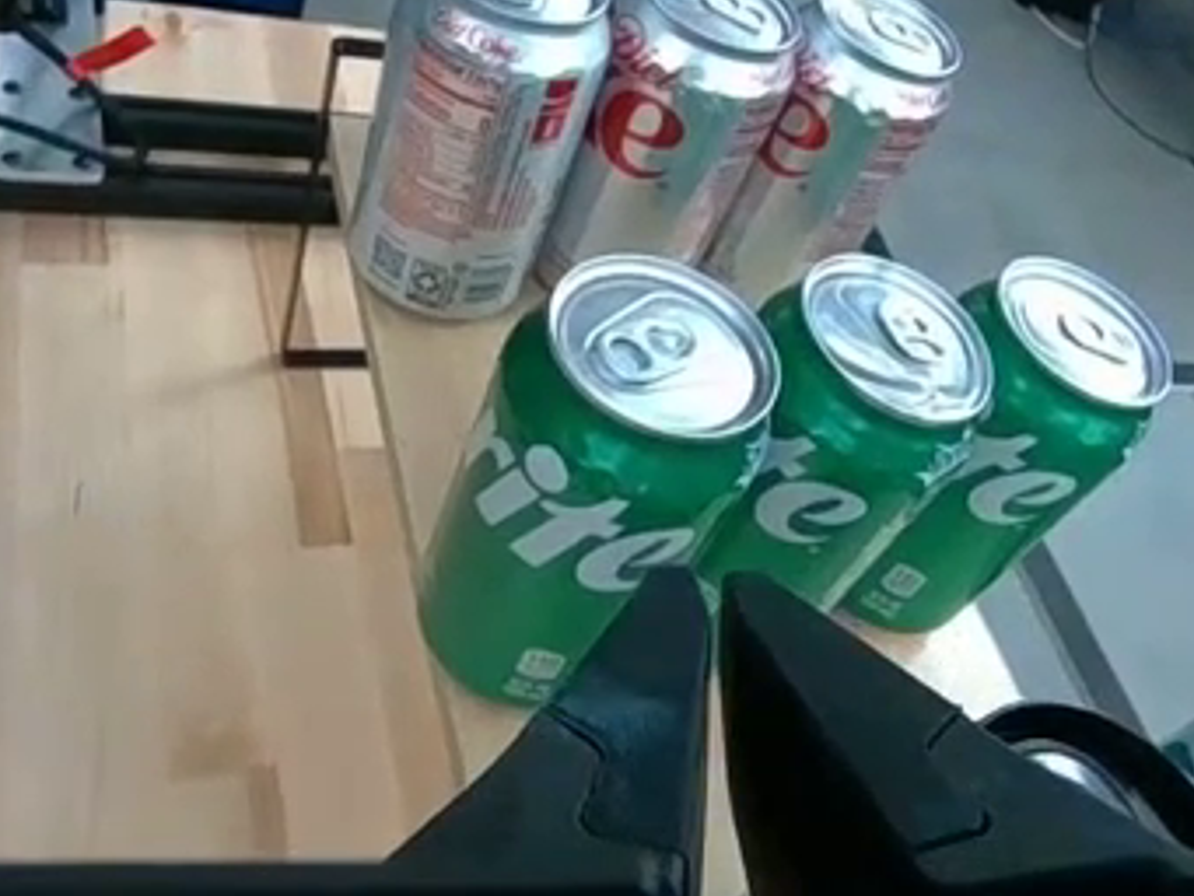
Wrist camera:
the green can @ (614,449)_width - 0.06 m
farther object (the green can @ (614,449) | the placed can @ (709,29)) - the placed can
